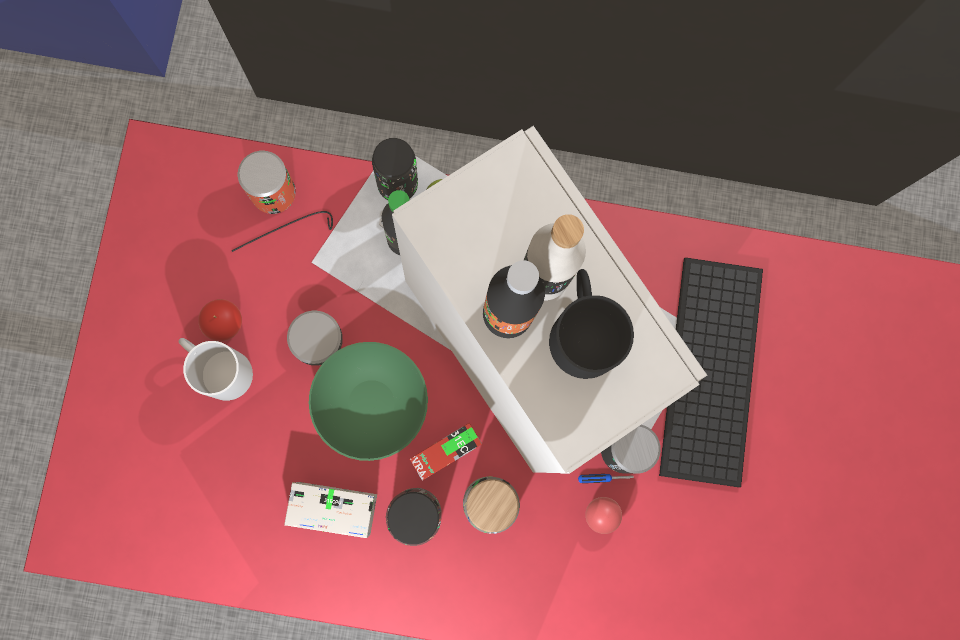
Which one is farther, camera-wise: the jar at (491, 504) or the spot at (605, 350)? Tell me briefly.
Probably the jar at (491, 504).

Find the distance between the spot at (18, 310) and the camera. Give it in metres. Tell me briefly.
Close to 2.39 metres.

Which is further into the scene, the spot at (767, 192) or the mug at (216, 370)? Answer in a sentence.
The spot at (767, 192) sits farther back.

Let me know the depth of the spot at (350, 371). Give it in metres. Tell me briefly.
About 1.58 metres.

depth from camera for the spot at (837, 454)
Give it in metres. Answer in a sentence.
The camera is 1.60 metres from the spot at (837, 454).

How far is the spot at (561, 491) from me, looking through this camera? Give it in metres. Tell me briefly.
Looks like 1.58 metres.

